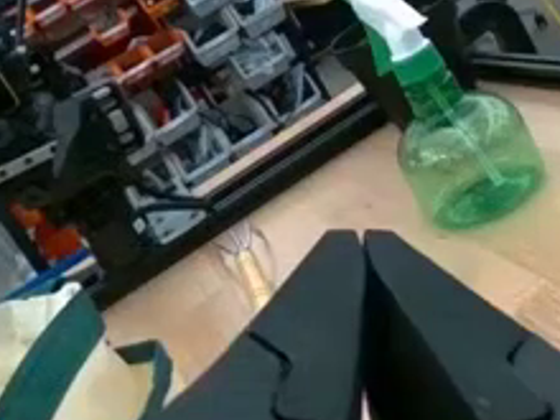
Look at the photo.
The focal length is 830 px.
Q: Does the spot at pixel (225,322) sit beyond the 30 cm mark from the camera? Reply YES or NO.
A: YES
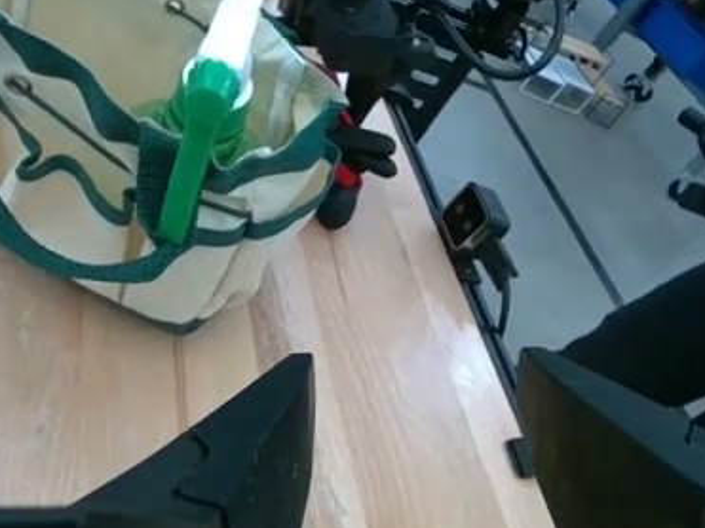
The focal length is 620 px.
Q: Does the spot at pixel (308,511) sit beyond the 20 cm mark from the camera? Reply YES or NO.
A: YES
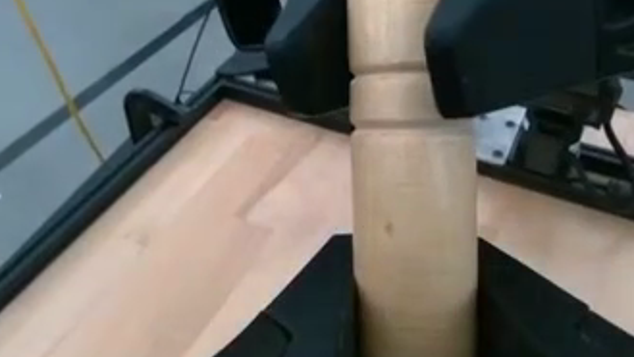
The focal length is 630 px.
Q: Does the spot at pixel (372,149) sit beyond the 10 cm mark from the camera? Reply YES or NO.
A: NO
